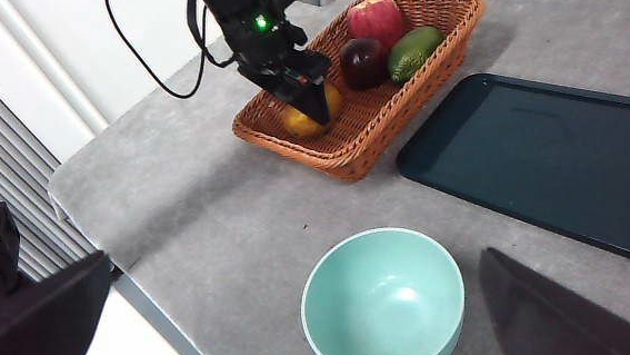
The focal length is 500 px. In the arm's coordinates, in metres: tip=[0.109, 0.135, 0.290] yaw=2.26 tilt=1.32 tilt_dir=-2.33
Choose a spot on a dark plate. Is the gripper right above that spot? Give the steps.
Dark plate: pixel (530, 163)
Spot straight below the gripper: below the image
Gap right in the image ≈ 0.117 m
Gap up in the image ≈ 0.278 m
Image right, in the arm's axes = (cos(yaw), sin(yaw)) = (cos(2.26), sin(2.26)) = (-0.636, 0.772)
Image up, in the arm's axes = (-sin(yaw), cos(yaw)) = (-0.772, -0.636)
Move = gap right × image right + gap up × image up = 0.117 × (-0.636, 0.772) + 0.278 × (-0.772, -0.636) = (-0.289, -0.086) m
Target = tip + move = (0.109, 0.135) + (-0.289, -0.086) = (-0.180, 0.049) m
Length of the move = √((-0.289)² + (-0.086)²) = 0.302 m
Lined up (within 0.02 m)? 0.302 ≥ 0.02, so no
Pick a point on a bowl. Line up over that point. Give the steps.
Bowl: pixel (385, 306)
Spot straight below the gripper: below the image
Gap right in the image ≈ -0.036 m
Gap up in the image ≈ 0.163 m
Image right, in the arm's axes = (cos(yaw), sin(yaw)) = (cos(2.26), sin(2.26)) = (-0.636, 0.772)
Image up, in the arm's axes = (-sin(yaw), cos(yaw)) = (-0.772, -0.636)
Move = gap right × image right + gap up × image up = -0.036 × (-0.636, 0.772) + 0.163 × (-0.772, -0.636) = (-0.103, -0.131) m
Target = tip + move = (0.109, 0.135) + (-0.103, -0.131) = (0.006, 0.004) m
Length of the move = √((-0.103)² + (-0.131)²) = 0.167 m
Lined up to begin with (within 0.02 m)? 0.167 ≥ 0.02, so no
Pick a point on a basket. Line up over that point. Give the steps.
Basket: pixel (376, 128)
Spot straight below the gripper: below the image
Gap right in the image ≈ -0.005 m
Gap up in the image ≈ 0.320 m
Image right, in the arm's axes = (cos(yaw), sin(yaw)) = (cos(2.26), sin(2.26)) = (-0.636, 0.772)
Image up, in the arm's axes = (-sin(yaw), cos(yaw)) = (-0.772, -0.636)
Move = gap right × image right + gap up × image up = -0.005 × (-0.636, 0.772) + 0.320 × (-0.772, -0.636) = (-0.244, -0.207) m
Target = tip + move = (0.109, 0.135) + (-0.244, -0.207) = (-0.135, -0.072) m
Length of the move = √((-0.244)² + (-0.207)²) = 0.320 m
Lined up to begin with (within 0.02 m)? 0.320 ≥ 0.02, so no
